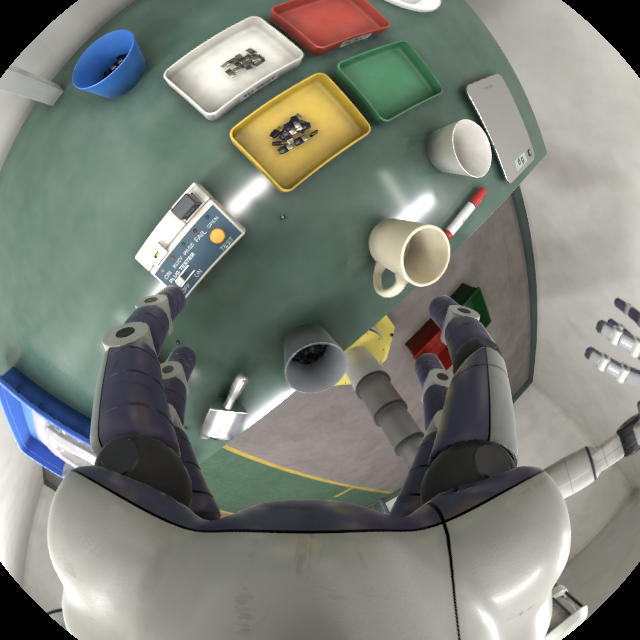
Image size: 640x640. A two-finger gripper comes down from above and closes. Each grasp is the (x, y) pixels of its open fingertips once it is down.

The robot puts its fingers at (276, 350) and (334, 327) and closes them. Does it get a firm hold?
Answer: Yes

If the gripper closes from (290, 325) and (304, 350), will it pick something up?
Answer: Yes

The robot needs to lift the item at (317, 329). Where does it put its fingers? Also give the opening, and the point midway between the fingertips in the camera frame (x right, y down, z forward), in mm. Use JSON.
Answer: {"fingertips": [[276, 348], [333, 327]], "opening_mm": 88, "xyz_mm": [-21, 26, 343]}

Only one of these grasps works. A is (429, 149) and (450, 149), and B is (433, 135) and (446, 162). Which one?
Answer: A

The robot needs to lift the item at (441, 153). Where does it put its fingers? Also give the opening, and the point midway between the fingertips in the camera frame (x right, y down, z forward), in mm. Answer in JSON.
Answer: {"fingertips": [[436, 123], [451, 179]], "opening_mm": 90, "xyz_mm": [183, -247, 260]}

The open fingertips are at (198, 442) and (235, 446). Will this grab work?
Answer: No

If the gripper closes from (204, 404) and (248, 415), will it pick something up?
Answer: Yes

